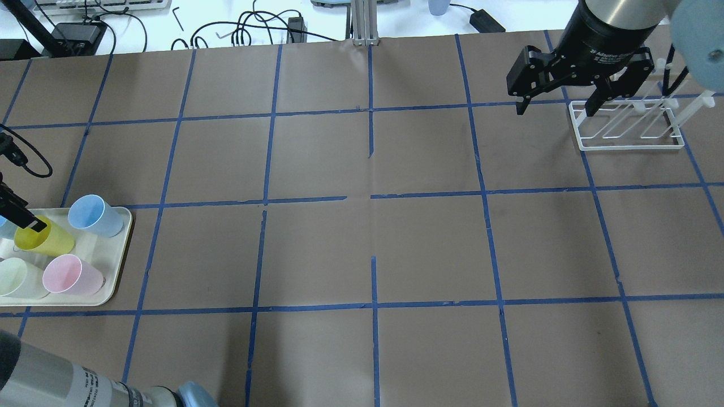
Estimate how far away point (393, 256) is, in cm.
82.7
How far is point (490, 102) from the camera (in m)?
0.972
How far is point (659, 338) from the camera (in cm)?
73.3
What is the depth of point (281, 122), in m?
0.984
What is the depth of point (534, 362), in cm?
73.1
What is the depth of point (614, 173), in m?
0.874
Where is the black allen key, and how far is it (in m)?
(176, 8), 1.290 m
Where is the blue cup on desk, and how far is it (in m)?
(436, 7), 1.182 m
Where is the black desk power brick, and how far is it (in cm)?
(479, 19), 116.6 cm
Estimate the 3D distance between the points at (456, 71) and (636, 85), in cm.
59.4
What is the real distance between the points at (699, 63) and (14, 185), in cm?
126.1
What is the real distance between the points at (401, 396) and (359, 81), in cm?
73.7
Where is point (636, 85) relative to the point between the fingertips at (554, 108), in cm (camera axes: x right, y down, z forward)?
6.2, -1.0, -7.3
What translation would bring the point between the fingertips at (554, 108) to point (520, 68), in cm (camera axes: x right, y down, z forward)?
-7.3, -3.2, -6.9
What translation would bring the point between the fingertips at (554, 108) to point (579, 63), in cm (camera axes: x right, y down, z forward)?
-3.1, -1.9, -12.1
